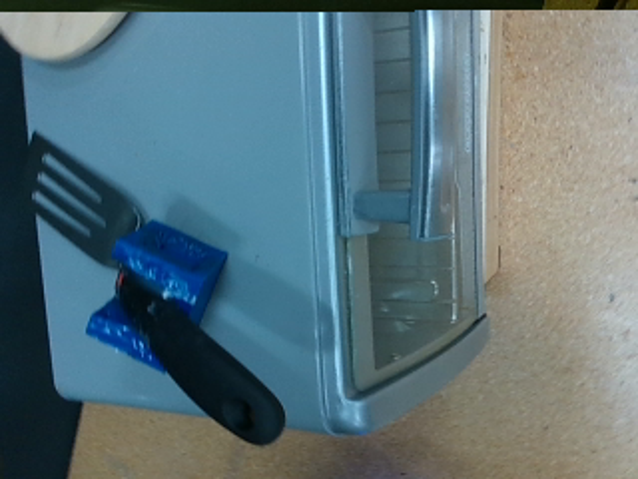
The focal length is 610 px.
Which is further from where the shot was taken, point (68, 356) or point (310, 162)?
point (68, 356)

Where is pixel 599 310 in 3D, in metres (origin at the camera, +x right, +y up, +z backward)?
(0.204, -0.054, -0.463)

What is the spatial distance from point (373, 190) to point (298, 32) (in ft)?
0.254

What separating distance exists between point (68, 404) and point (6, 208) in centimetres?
26.2

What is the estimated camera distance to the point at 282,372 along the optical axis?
0.297 metres

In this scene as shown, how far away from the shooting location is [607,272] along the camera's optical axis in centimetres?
45.9

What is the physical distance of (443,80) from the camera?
0.791ft

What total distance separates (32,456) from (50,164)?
45.5 centimetres

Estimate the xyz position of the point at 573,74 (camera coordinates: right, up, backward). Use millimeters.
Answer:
(180, 121, -453)

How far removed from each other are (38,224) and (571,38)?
1.259 feet

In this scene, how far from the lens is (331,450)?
0.573m

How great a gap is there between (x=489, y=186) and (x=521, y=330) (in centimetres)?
12.2

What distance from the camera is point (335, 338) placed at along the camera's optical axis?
0.930 ft

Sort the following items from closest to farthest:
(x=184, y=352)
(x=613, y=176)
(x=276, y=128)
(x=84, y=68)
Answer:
(x=184, y=352) < (x=276, y=128) < (x=84, y=68) < (x=613, y=176)

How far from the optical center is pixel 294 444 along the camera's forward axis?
1.934ft

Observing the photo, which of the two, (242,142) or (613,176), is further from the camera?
(613,176)

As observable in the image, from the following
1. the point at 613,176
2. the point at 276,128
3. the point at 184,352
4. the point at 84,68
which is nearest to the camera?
the point at 184,352

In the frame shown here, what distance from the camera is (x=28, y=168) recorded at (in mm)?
347

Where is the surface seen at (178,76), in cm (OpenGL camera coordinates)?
(-7.3, 7.9, -29.8)

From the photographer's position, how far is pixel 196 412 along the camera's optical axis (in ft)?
1.049

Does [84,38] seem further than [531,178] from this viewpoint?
No

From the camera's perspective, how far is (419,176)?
246 millimetres

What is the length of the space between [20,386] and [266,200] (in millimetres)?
461
